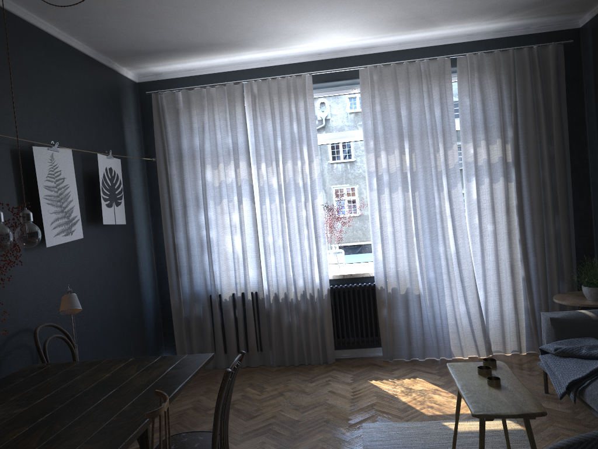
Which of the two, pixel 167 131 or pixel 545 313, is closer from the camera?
pixel 545 313

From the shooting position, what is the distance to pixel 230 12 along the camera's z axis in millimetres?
3840

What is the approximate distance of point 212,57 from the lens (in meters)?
4.85

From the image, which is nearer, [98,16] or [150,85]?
[98,16]

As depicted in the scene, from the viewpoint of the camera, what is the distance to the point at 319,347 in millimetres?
4974

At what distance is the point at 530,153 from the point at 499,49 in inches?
38.8

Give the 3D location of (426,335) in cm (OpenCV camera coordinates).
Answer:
(120, 97, 489)

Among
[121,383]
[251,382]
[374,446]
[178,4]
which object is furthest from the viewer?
[251,382]

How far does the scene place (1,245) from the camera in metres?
2.08

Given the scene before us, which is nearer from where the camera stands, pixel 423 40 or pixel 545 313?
pixel 545 313

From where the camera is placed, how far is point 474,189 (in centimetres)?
478

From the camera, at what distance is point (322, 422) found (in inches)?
143

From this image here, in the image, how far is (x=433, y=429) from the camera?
336 centimetres

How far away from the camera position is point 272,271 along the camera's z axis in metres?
5.04

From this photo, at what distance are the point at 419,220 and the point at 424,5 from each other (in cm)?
183

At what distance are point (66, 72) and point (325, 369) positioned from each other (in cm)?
334

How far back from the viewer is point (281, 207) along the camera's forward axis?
4.96 m

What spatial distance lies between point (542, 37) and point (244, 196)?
10.4ft

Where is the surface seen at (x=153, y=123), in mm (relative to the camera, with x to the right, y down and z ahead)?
(-1488, -1113, 5288)

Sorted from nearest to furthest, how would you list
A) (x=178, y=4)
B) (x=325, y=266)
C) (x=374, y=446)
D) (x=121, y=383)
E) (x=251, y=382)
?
1. (x=121, y=383)
2. (x=374, y=446)
3. (x=178, y=4)
4. (x=251, y=382)
5. (x=325, y=266)

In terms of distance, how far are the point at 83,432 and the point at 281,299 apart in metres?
3.11

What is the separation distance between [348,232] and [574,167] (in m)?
2.20

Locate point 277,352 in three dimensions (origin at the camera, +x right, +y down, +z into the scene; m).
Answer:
(-0.21, 1.18, 5.08)
